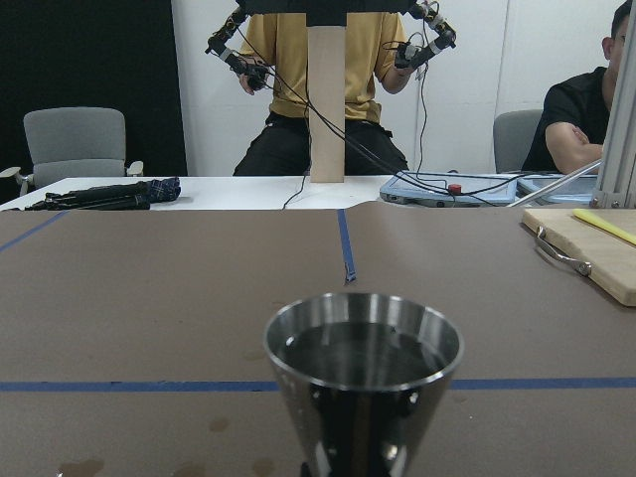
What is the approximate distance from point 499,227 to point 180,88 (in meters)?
2.150

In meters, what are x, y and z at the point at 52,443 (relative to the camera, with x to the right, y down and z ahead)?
(-0.148, 0.113, 0.256)

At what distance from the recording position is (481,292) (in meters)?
0.422

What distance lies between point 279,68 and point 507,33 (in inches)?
53.65

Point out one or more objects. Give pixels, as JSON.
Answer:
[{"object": "jigger", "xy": [363, 383]}]

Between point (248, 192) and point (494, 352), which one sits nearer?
point (494, 352)

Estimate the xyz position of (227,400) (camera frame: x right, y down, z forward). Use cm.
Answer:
(-5.7, 10.0, 28.8)

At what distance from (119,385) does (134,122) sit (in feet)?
7.324

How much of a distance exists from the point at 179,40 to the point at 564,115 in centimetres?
180.1

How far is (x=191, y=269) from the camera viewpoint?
47.6cm

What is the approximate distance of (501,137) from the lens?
73.79 inches

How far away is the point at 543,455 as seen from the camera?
0.801 feet

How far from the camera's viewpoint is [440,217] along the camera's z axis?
0.637 metres

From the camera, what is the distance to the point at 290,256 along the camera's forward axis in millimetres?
508

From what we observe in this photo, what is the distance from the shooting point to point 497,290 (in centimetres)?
42.6

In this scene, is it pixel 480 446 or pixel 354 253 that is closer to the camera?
pixel 480 446

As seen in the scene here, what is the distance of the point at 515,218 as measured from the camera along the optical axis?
2.061 ft

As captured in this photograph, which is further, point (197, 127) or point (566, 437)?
point (197, 127)
